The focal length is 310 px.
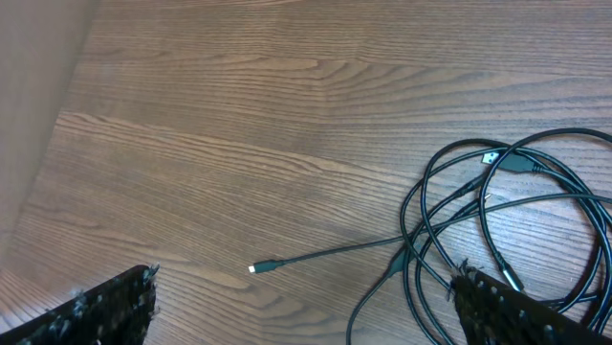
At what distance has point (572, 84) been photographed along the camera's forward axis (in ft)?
0.96

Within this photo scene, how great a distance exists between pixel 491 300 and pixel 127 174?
505 mm

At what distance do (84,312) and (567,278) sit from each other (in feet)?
1.13

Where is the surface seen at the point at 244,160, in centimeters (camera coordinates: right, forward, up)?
(-8.1, 40.2, 1.7)

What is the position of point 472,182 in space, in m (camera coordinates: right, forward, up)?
(0.163, 0.304, -0.009)

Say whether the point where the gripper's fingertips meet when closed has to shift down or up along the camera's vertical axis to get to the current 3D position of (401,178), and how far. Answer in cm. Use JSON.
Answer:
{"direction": "up", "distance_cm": 2.8}

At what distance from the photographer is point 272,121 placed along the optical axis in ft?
1.31

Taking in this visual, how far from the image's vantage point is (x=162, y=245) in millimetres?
420

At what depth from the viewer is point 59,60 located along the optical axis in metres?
0.56

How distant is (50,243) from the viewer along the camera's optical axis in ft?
1.63

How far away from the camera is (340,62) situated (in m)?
0.38

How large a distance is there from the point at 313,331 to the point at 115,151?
40.2 cm

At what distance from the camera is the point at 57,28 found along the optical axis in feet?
1.79

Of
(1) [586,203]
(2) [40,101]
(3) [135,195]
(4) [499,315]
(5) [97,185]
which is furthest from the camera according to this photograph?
(2) [40,101]

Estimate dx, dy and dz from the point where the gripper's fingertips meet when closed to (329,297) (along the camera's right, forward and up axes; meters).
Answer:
(0.024, 0.236, -0.098)

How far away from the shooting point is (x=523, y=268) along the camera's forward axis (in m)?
0.28

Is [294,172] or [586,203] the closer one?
[586,203]

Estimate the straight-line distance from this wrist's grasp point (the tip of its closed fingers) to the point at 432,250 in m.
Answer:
0.25

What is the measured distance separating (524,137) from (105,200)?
1.821 feet

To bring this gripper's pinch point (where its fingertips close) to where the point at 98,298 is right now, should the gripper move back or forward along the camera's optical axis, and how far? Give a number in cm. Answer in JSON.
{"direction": "back", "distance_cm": 2.3}

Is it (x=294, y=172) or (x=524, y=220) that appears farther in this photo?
(x=294, y=172)

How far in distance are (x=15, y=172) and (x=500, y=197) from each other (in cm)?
72.5

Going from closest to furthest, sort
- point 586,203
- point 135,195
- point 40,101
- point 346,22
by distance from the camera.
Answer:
1. point 586,203
2. point 346,22
3. point 135,195
4. point 40,101

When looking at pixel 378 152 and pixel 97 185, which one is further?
pixel 97 185

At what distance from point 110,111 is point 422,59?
48.5 centimetres

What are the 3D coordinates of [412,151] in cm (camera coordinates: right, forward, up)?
(11.3, 33.2, 2.3)

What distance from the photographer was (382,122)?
35.0 centimetres
